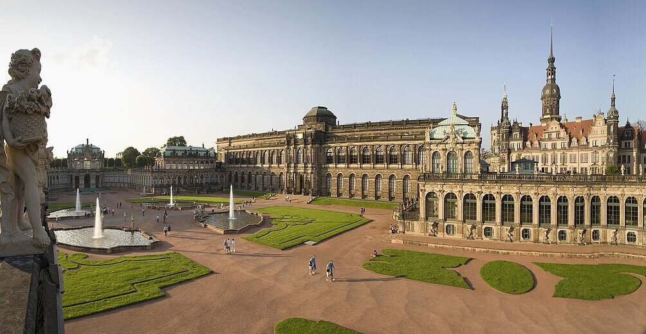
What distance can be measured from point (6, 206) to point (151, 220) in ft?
174

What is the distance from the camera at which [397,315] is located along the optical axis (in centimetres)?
2264

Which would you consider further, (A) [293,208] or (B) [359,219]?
(A) [293,208]

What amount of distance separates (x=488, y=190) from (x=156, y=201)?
69.6m

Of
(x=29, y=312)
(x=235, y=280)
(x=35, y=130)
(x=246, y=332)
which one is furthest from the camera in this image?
(x=235, y=280)

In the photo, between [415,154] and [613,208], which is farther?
[415,154]

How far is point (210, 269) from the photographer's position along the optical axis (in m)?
31.1

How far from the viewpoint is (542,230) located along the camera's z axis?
38447 mm

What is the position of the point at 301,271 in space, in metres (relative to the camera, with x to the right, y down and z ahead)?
(-1.84, 9.17, 31.11)

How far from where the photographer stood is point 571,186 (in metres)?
37.7

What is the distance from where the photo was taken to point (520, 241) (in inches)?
1538

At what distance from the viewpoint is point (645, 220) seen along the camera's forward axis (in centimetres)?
3595

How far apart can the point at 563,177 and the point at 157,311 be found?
40884 millimetres

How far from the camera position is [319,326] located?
2074 centimetres

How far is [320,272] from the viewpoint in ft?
102

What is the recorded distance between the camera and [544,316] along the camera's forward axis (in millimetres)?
22354

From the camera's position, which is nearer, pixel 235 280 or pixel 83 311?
pixel 83 311

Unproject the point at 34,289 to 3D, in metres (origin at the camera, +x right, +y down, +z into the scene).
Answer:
(-4.23, 1.80, 5.35)

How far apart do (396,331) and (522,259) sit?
20214mm

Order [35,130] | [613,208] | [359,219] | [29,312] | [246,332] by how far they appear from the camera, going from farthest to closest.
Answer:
1. [359,219]
2. [613,208]
3. [246,332]
4. [35,130]
5. [29,312]

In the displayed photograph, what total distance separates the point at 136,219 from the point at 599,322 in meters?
57.9

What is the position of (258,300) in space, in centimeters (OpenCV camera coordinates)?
(-445, 929, 2480)

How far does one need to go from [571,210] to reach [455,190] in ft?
39.5
